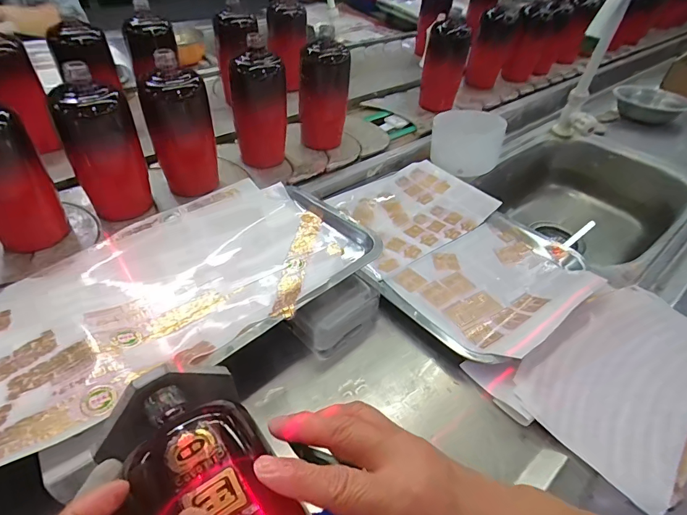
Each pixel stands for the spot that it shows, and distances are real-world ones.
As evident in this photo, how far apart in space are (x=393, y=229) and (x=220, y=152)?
1.115ft

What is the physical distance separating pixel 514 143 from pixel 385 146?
0.396 meters

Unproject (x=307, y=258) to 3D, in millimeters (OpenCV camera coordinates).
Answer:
(-43, 1, 472)

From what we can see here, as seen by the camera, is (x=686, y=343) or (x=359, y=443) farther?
(x=686, y=343)

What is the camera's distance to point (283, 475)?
0.201 meters

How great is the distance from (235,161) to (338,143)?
18.8 cm

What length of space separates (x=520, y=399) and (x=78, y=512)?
355mm

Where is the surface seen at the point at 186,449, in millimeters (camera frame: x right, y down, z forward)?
(-84, 104, 215)

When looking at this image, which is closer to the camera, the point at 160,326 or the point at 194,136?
the point at 160,326

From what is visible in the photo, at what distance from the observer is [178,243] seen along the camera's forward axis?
1.531 feet

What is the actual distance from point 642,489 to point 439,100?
76.8cm

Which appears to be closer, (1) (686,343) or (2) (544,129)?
(1) (686,343)

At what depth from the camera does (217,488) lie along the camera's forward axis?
207mm

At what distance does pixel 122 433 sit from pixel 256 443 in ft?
0.282

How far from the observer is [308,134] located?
2.342ft

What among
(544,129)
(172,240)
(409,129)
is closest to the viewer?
(172,240)

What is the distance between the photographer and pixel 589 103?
1.173 m

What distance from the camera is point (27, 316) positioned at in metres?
0.384

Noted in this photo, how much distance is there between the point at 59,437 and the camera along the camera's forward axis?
0.956ft

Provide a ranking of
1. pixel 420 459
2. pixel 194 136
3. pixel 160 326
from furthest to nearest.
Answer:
pixel 194 136
pixel 160 326
pixel 420 459

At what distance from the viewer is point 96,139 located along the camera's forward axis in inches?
18.56

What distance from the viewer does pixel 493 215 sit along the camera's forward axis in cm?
61.5

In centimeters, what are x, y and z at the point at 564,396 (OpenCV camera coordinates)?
(22.3, 14.0, 40.1)
